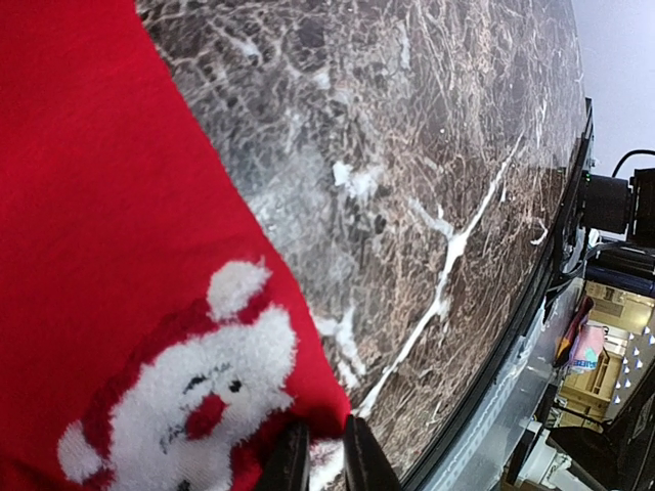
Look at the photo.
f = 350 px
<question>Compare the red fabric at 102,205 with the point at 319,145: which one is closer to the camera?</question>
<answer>It's the red fabric at 102,205.</answer>
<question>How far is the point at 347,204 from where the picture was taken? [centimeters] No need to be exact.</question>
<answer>9 cm.</answer>
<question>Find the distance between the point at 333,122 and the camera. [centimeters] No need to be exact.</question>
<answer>8 cm.</answer>
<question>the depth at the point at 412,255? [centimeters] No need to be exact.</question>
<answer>Estimated at 12 cm.</answer>
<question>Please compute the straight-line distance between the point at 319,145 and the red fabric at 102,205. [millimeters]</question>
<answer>It's about 52 mm.</answer>
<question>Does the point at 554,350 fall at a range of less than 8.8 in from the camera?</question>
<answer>no</answer>
